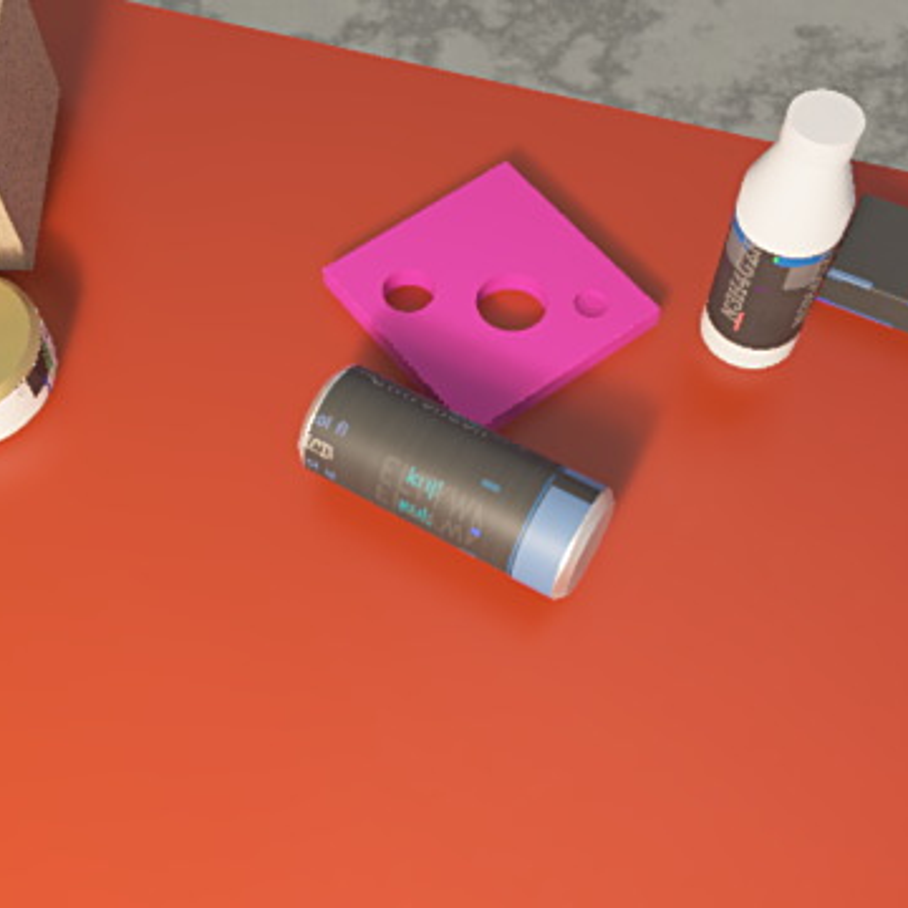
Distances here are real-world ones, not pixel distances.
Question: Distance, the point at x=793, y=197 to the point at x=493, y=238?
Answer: 6.6 inches

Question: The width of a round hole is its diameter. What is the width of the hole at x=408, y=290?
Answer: 1.1 inches

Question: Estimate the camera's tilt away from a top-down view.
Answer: 29°

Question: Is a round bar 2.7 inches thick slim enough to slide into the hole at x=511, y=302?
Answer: no

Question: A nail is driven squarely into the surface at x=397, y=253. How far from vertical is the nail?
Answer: 0°

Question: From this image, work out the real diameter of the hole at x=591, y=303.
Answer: 0.7 inches

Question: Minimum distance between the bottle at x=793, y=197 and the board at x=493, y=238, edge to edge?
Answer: 0.9 inches

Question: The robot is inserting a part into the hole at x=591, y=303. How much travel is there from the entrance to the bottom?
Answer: 0.2 inches

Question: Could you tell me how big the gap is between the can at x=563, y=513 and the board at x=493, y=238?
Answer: 0.3 inches

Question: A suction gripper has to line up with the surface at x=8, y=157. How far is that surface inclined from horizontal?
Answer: 90°

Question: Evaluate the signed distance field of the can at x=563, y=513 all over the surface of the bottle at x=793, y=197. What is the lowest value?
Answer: 4.3 inches

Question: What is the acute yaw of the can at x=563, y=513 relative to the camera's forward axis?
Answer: 61°

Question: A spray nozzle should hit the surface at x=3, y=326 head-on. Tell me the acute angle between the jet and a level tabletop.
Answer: 90°

